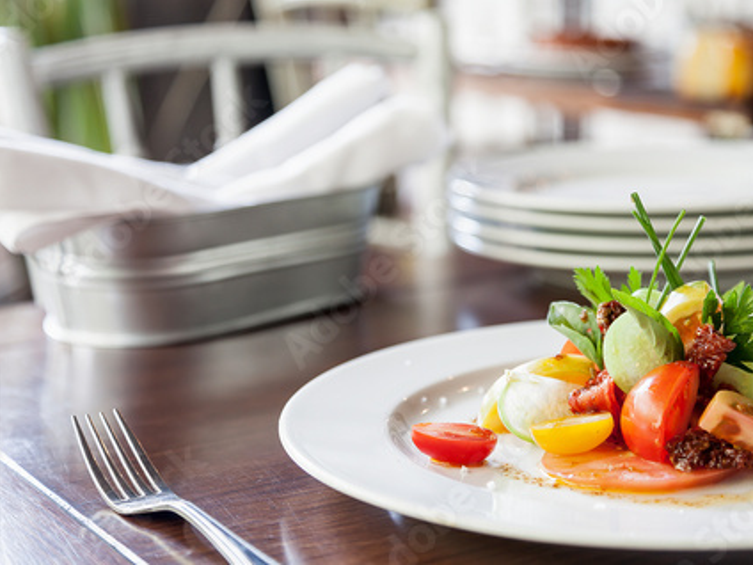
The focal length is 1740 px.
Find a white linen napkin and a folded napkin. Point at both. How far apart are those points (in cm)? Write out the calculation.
White linen napkin: pixel (348, 155), depth: about 114.9 cm
Folded napkin: pixel (295, 125), depth: about 124.9 cm
Offset across the image: about 5.0 cm
Depth offset = 124.9 - 114.9 = 10.0 cm
Total distance = sqrt(offset across the image^2 + depth offset^2) = sqrt(5.0^2 + 10.0^2) = 11.2 cm
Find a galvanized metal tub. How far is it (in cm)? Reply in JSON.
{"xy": [203, 272], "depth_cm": 110.2}
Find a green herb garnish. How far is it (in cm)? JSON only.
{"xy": [739, 322], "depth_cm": 87.1}
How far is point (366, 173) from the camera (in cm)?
115.6
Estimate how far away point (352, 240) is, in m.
1.170
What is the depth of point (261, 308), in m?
1.144
